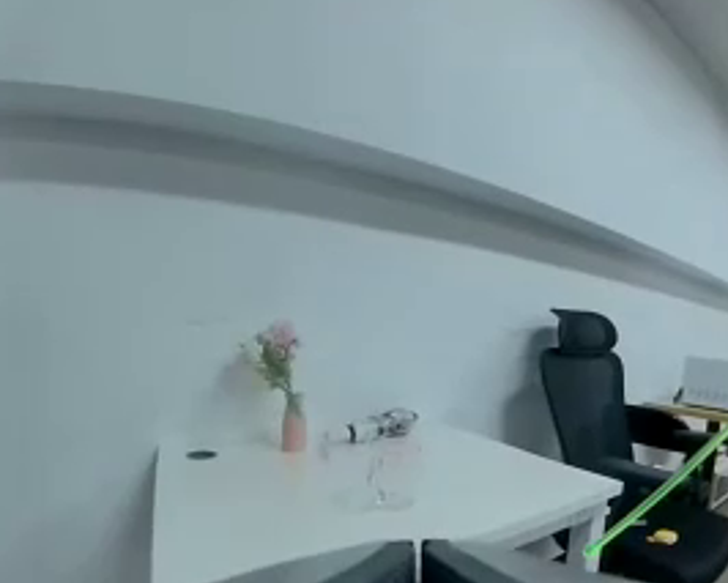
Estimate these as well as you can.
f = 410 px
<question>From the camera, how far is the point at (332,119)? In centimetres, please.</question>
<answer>97.0 cm, roughly.</answer>
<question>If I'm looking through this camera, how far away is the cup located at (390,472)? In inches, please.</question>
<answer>The depth is 24.3 in.</answer>
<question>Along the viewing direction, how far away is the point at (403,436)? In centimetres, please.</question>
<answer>106.4 cm.</answer>
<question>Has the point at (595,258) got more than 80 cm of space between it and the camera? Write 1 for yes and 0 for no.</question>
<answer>1</answer>
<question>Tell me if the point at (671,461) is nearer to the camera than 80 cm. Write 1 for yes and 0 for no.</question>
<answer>0</answer>
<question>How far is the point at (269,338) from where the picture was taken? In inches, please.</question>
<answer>Roughly 35.4 in from the viewpoint.</answer>
